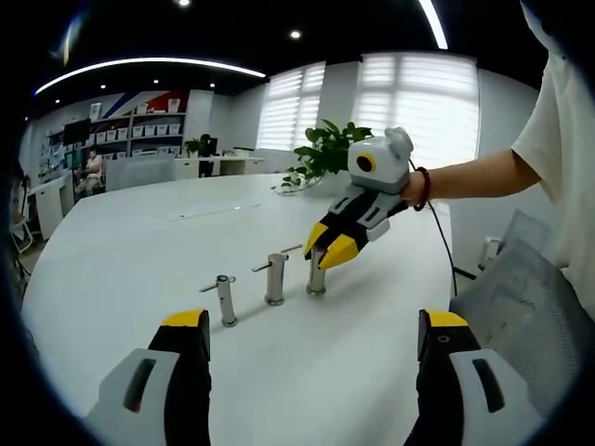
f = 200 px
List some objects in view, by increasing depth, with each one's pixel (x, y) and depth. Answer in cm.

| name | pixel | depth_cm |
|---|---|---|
| green potted plant | [327, 153] | 81.3 |
| white storage box | [174, 104] | 325.5 |

